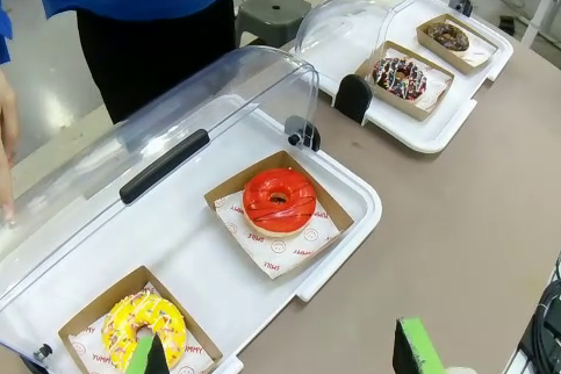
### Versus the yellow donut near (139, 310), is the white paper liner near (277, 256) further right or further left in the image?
Right.

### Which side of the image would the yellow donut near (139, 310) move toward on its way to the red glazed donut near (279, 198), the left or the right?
Right.

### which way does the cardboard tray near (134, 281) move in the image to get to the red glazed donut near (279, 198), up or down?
Up.

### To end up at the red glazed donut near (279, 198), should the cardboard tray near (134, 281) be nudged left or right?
Right.

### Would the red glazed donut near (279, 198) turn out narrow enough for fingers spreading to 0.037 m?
Nope.

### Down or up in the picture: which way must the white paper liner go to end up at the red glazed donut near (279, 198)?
Up.

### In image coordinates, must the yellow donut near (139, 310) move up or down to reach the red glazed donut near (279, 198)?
Up.

